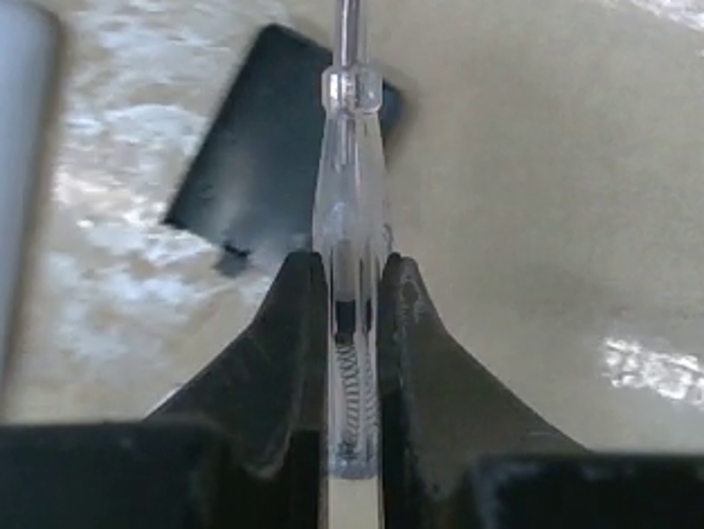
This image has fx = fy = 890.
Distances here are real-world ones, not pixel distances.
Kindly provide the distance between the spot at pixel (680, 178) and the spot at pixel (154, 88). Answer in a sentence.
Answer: The distance separating the spot at pixel (680, 178) and the spot at pixel (154, 88) is roughly 12.6 centimeters.
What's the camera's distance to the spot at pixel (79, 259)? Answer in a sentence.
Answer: Along the camera's viewing axis, the spot at pixel (79, 259) is 22.7 centimeters out.
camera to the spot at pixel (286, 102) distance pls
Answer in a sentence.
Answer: The spot at pixel (286, 102) lies at roughly 20.3 centimeters from the camera.
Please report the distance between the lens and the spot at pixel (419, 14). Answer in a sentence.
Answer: The range from the camera to the spot at pixel (419, 14) is 19.9 centimeters.
